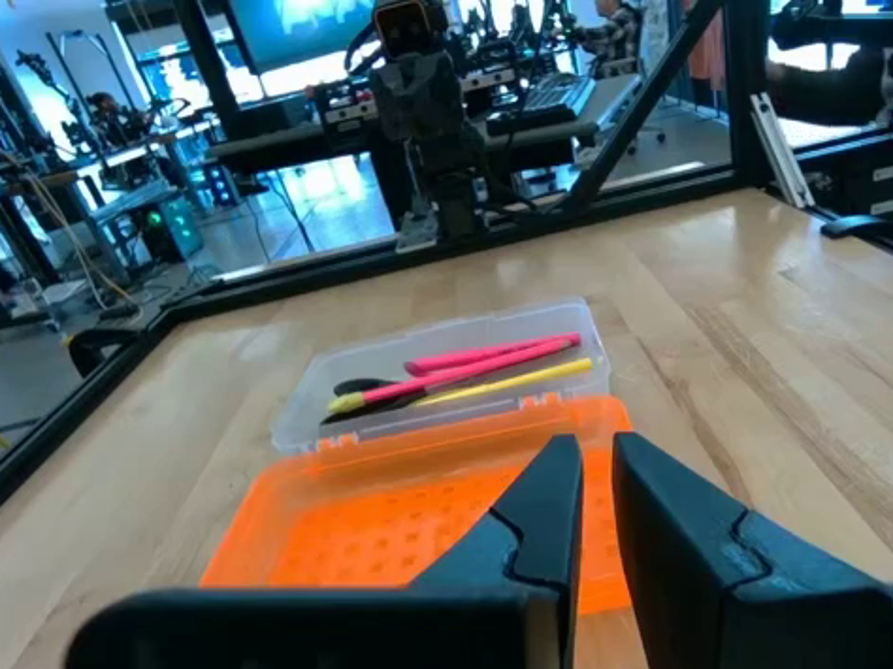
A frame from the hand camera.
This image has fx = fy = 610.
How deep is the yellow pencil at pixel (577, 366) relative to the fingertips, in the gripper's pointing direction, in inches?

12.5 inches

